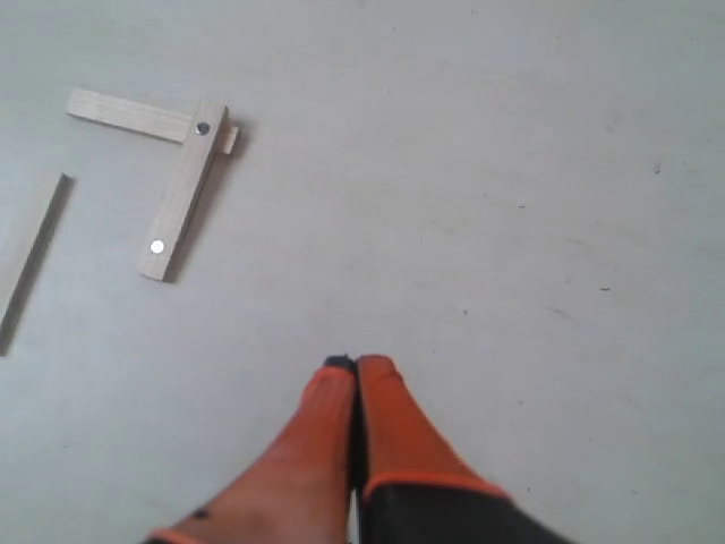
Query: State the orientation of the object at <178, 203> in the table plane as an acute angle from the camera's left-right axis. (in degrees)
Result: 73
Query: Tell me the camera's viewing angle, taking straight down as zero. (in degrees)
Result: 16
